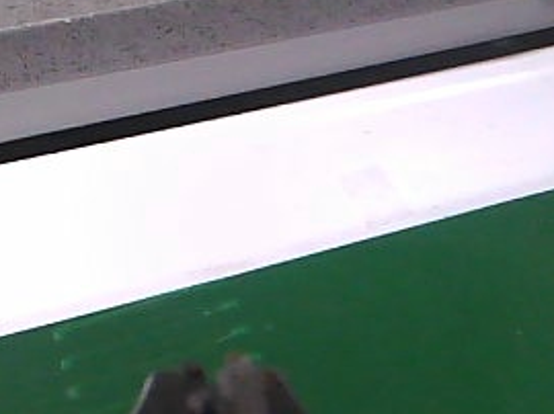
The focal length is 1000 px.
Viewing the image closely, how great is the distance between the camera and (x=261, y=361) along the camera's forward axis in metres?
0.413

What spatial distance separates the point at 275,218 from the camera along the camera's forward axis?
569 mm

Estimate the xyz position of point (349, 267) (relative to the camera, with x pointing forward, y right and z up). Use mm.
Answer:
(447, 32, -27)

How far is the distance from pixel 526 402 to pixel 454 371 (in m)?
0.029

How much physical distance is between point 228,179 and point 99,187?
0.251ft

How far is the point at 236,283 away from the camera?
0.441 meters

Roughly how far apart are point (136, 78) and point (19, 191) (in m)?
0.097

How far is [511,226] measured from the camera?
0.465m

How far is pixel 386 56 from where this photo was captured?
65.7 cm

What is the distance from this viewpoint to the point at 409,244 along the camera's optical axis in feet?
1.500

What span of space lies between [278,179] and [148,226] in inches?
3.26

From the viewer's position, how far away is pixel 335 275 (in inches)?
17.50

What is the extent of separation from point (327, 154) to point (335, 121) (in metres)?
0.032

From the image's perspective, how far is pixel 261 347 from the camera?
418 mm

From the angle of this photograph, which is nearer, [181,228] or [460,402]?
[460,402]

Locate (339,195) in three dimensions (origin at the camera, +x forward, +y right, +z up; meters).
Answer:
(0.582, 0.036, 0.007)

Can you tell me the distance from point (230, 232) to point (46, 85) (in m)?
0.138

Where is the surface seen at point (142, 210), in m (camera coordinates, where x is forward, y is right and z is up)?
(0.575, -0.077, -0.002)

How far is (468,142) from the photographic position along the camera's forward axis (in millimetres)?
616
